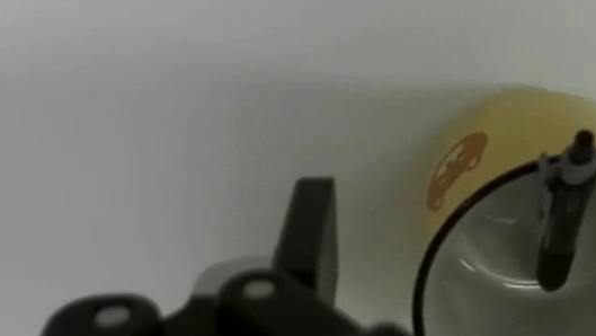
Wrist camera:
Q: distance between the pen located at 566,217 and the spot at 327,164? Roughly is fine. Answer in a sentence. Measured point to point, the pen located at 566,217 and the spot at 327,164 are 103 mm apart.
